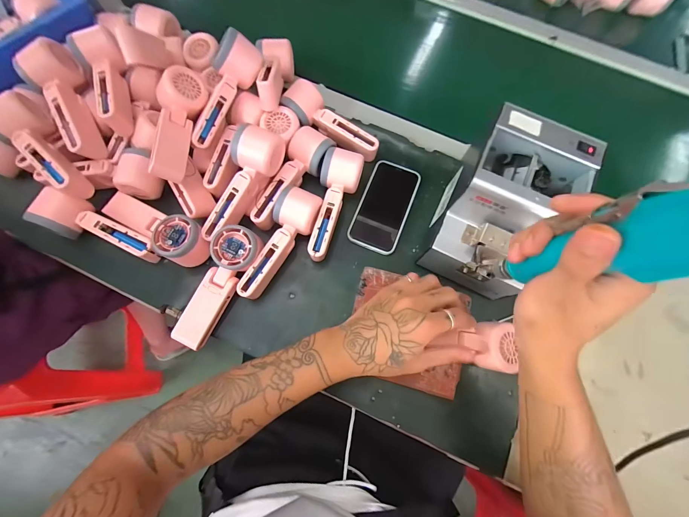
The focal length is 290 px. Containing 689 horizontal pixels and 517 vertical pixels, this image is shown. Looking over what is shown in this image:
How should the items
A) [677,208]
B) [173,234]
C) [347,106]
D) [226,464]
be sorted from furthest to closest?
[347,106] → [226,464] → [173,234] → [677,208]

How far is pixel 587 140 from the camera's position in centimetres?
32.4

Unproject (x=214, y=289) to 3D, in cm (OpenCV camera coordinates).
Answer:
(-16.9, 4.0, 38.2)

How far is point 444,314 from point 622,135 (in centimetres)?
124.6

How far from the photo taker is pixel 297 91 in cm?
44.7

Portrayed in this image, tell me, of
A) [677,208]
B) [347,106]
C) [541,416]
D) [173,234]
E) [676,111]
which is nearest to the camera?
[677,208]

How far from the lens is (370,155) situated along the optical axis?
0.452 meters

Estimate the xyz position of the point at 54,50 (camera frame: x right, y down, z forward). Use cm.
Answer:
(-38.6, -27.7, 39.1)

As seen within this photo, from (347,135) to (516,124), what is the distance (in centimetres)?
22.2

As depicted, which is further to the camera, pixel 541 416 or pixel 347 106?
pixel 347 106

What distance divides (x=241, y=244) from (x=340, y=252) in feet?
0.458

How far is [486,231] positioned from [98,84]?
532 mm

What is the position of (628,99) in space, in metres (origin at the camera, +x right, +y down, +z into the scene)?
(0.953, -0.534, 0.984)

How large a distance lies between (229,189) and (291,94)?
0.183 metres

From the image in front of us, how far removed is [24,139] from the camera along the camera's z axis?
14.57 inches

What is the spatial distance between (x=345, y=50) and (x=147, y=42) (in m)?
1.148

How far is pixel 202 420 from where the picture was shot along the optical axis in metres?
0.288

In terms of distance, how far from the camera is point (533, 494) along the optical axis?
0.914 feet

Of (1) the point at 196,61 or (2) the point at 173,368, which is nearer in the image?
(1) the point at 196,61

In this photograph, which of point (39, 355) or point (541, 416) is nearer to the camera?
point (541, 416)

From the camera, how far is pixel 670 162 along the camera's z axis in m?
0.942

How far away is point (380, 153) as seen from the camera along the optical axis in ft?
1.553

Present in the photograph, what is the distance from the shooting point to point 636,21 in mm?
614
